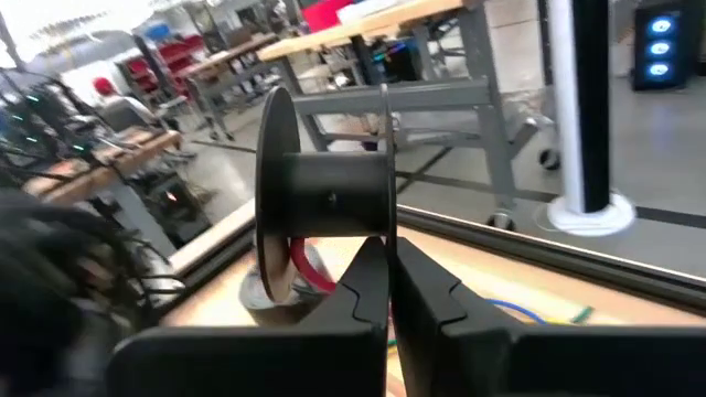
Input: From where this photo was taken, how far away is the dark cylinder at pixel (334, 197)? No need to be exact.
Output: Around 0.12 m.
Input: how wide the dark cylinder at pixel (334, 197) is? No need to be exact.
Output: My estimate is 0.04 m.
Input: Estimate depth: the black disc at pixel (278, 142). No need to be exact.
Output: The camera is 0.12 m from the black disc at pixel (278, 142).
